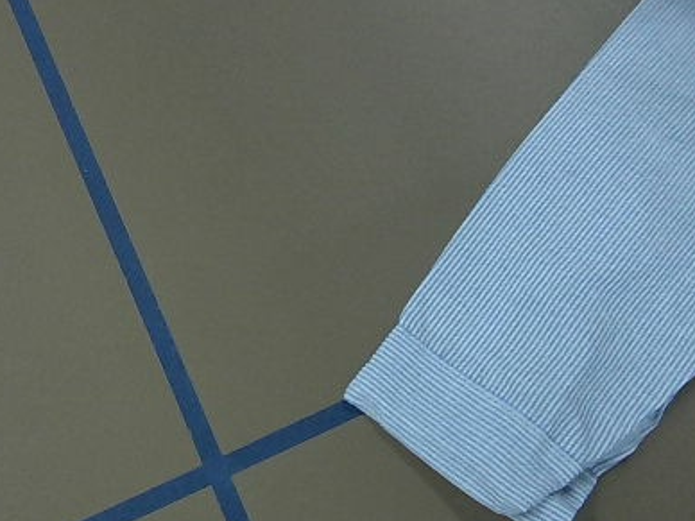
<question>Check whether the distance from the camera to the spot at (65,394) is below 0.8 m.</question>
<answer>Yes.</answer>
<question>Distance of the spot at (355,265) from the lens in meters? Round it.</question>
<answer>0.41</answer>
<question>Depth reading at the spot at (206,403) in meters? Round it.</question>
<answer>0.39</answer>
<question>Please verify whether the lens is less than 0.26 m from the spot at (38,142).</question>
<answer>No.</answer>
<question>What's the distance from my viewpoint to the spot at (412,126) in meters? Round it.</question>
<answer>0.43</answer>
